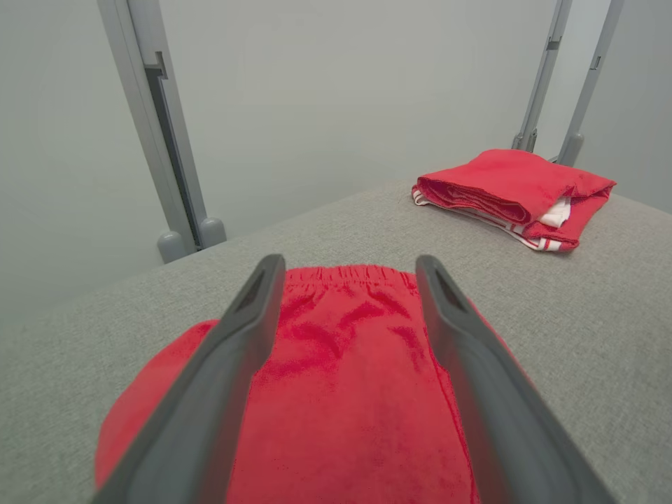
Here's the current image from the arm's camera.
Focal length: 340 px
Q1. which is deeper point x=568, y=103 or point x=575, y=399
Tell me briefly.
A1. Checking point x=568, y=103 against point x=575, y=399, the farther from the camera turns out to be point x=568, y=103.

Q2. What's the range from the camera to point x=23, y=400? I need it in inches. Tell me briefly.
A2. From the viewpoint of this photo, point x=23, y=400 is 7.9 inches away.

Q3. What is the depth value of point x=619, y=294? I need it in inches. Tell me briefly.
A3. Point x=619, y=294 appears at a camera distance of 10.2 inches.

